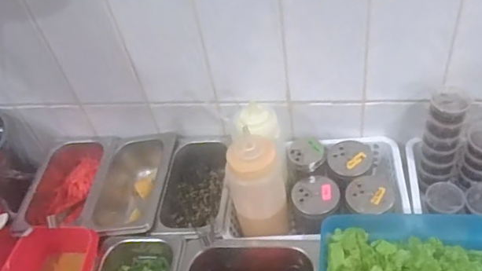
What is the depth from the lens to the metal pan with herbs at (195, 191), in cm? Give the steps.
Edge pixels: (200, 140), (185, 233)
True size across the view ≈ 13.2 cm
Size in pixels = √((200 − 185)² + (233 − 140)²) = 94 px
Focal length ≈ 480 px
Depth = focal length × true size / size in pixels = 480 × 13.2 / 94 = 67.4 cm
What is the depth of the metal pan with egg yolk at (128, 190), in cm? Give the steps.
Edge pixels: (142, 136), (114, 235)
True size across the view ≈ 15.0 cm
Size in pixels = √((142 − 114)² + (235 − 136)²) = 103 px
Depth = focal length × true size / size in pixels = 480 × 15.0 / 103 = 69.9 cm
